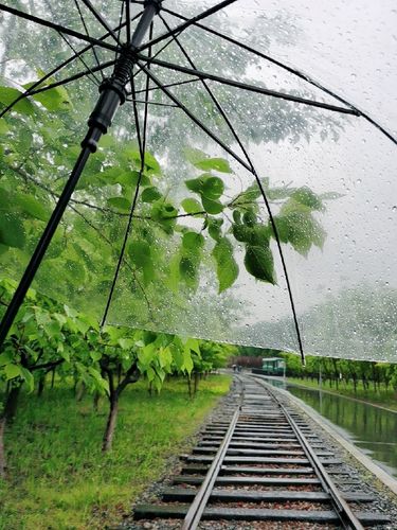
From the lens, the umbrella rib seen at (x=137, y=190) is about 1.036 meters away.
